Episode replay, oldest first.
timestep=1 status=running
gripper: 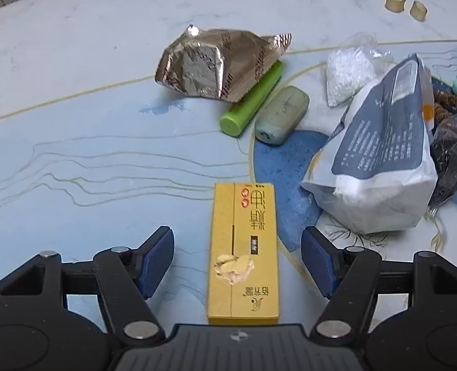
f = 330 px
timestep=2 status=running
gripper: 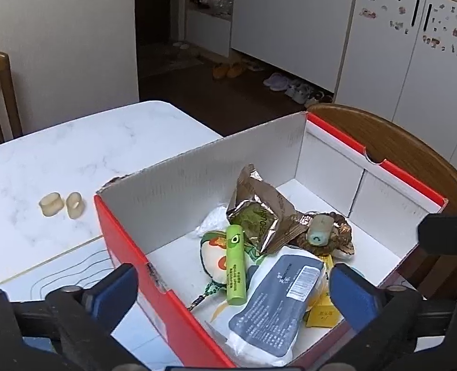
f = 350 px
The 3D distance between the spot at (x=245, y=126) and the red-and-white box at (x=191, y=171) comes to 176.9 cm.
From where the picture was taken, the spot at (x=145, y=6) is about 274.0 cm away.
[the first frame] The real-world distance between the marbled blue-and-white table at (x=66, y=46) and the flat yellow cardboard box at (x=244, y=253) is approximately 30.6 cm.
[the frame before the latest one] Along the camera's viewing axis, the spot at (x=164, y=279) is 17.4 cm out.
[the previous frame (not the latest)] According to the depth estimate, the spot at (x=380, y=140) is 17.3 cm from the camera.
